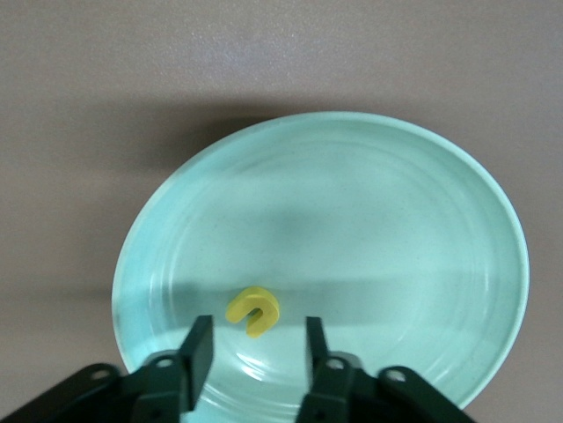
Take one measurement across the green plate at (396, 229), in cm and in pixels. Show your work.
Real span ≈ 18.8 cm
Edge pixels: (113, 283), (526, 249)
Span in the image = sqrt((526 - 113)^2 + (283 - 249)^2) = 414 px
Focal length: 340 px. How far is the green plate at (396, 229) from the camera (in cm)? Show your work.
Depth = focal length * real span / span in the image = 340 * 18.8 / 414 = 15.4 cm
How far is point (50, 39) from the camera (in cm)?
14.2
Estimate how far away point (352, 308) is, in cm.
18.4
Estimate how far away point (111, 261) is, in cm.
17.6
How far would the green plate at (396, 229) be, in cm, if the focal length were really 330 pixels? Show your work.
Depth = focal length * real span / span in the image = 330 * 18.8 / 414 = 15.0 cm
